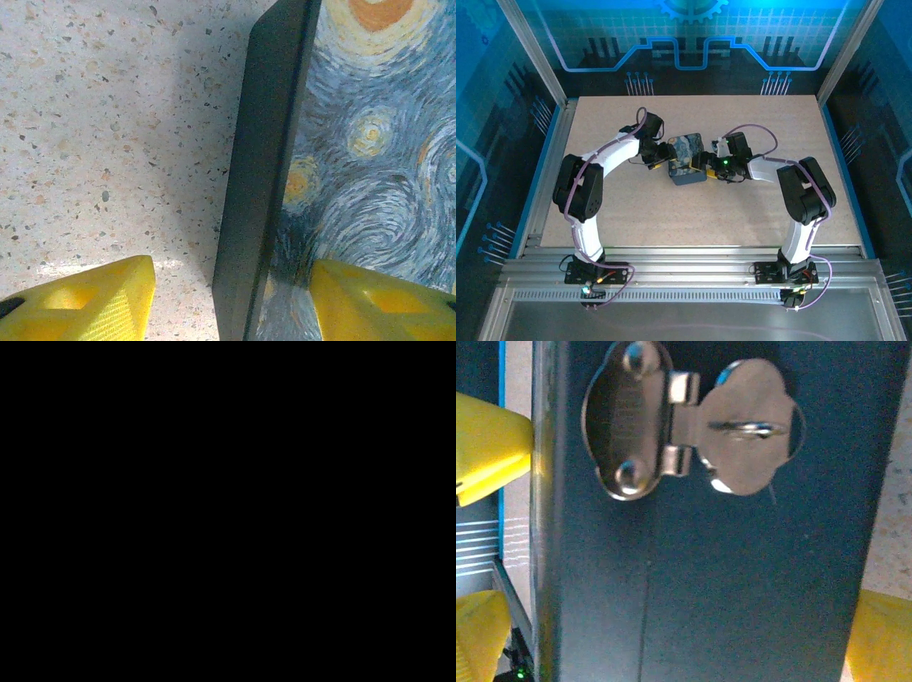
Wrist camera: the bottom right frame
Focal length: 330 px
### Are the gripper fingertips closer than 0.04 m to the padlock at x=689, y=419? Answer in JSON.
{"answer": false}

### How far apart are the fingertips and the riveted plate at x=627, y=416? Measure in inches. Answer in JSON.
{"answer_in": 2.3}

